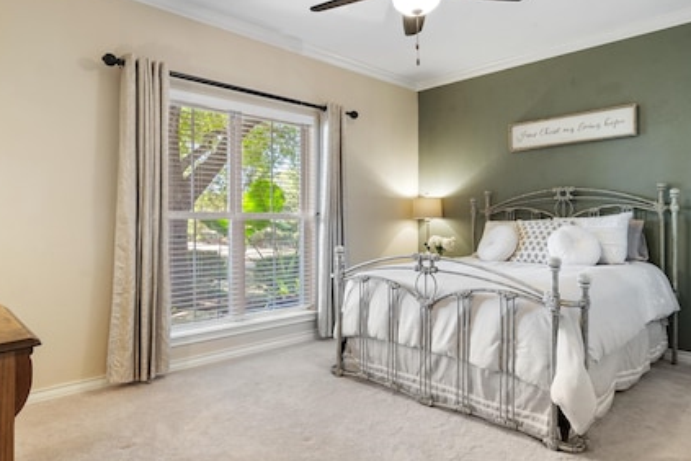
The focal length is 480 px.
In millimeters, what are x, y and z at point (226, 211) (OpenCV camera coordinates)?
(-966, -155, 3837)

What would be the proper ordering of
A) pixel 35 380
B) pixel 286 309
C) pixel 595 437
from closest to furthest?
pixel 595 437 < pixel 35 380 < pixel 286 309

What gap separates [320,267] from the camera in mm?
4365

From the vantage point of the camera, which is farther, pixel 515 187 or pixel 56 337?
pixel 515 187

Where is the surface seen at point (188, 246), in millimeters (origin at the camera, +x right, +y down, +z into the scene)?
(-1200, 115, 3629)

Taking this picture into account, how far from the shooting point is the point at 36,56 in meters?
2.83

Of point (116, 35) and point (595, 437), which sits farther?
point (116, 35)

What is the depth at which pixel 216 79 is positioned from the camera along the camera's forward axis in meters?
3.67

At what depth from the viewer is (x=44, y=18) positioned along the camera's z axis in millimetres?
2857

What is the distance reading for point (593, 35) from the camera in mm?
4034

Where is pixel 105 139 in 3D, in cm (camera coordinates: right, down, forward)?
(-159, -60, 312)

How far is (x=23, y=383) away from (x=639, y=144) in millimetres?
4332

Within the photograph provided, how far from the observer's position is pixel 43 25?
2.85 metres

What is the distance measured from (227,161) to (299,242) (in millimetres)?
1009

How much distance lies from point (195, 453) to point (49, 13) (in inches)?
106

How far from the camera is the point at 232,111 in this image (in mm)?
3852

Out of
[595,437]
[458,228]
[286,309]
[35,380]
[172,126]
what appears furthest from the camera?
[458,228]

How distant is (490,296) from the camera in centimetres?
261

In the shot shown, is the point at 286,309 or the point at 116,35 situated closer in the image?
the point at 116,35

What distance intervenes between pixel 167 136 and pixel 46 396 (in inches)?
70.6

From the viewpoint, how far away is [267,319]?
4049 mm

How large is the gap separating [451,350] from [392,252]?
253 centimetres

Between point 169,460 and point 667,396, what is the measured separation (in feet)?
9.46
